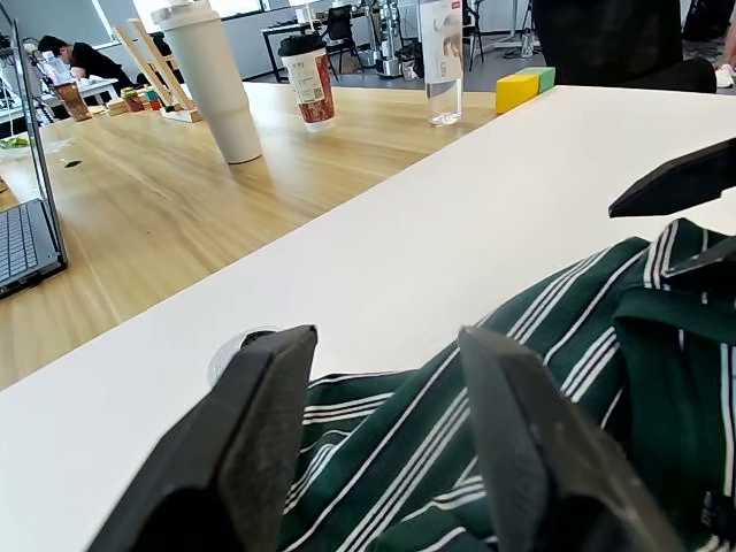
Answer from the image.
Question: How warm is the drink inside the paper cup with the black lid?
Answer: I can't tell the drink's temperature from a photo.

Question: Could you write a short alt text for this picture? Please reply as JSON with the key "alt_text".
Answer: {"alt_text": "Dark gripper fingers over a green cloth with white stripes on a white tabletop, with cups, a bottle and a laptop on a wood-topped table beyond."}

Question: How far away does the wooden table seen at (174,183) sit from the point where this was shot? Round it.
Answer: 0.54 m, roughly.

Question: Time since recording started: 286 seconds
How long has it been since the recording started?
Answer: It has been 286 seconds since the recording started.

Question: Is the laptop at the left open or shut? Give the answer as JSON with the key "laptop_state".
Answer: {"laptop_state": "open"}

Question: How far away does point (296,239) sit from the point where this was shot? Round it.
Answer: Close to 0.34 m.

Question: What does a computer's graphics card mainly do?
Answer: A graphics card mainly processes and renders the images shown on a computer's display.

Question: Could you check which is nearer to the camera, point (30,350) or point (481,139)?
Answer: Point (30,350) is the nearer one.

